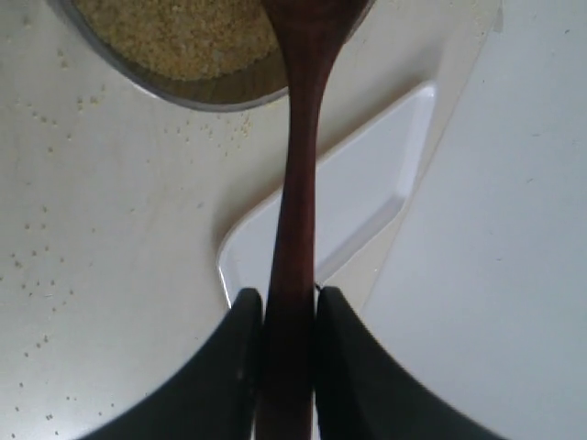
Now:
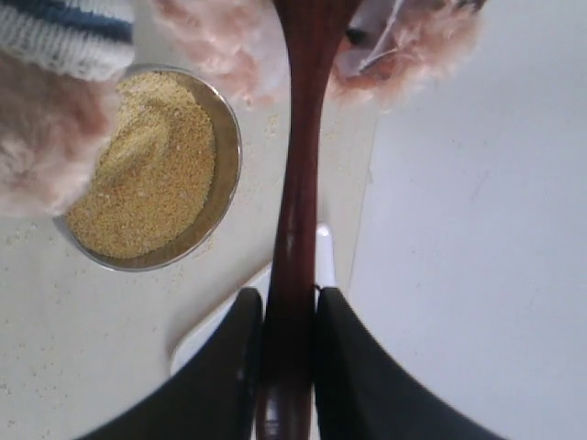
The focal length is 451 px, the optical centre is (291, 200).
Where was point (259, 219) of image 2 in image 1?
[359, 58]
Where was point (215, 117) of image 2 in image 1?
out of view
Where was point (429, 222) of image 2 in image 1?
[578, 95]
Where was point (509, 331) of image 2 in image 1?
out of view
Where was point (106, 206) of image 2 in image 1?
out of view
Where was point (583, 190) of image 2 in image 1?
out of view
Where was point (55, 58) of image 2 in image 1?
out of view
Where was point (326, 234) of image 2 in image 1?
[430, 94]
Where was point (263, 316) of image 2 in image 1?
on the gripper
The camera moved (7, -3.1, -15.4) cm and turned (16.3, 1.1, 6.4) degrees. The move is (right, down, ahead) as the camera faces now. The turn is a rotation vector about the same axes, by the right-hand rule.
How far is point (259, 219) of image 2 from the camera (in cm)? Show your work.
In image 1: (359, 58)
Lens distortion: small
With the camera's turn undone = (359, 58) rotated by (-16.3, -1.1, -6.4) degrees = (339, 185)
Shift in x = 339 − 259 = 80 px
Pixels from centre = 339 − 291 = 48 px
Depth = (focal length × move right − pixels from centre × move ahead) / shift = (451 × 7 − 48 × (-15.4)) / 80 = (3157 − (-739.2)) / 80 = 3896.2 / 80 = 48.7 cm
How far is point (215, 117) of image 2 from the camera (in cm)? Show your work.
In image 1: out of view, so can't triangulate
Depth by eye ≈ 33.4 cm
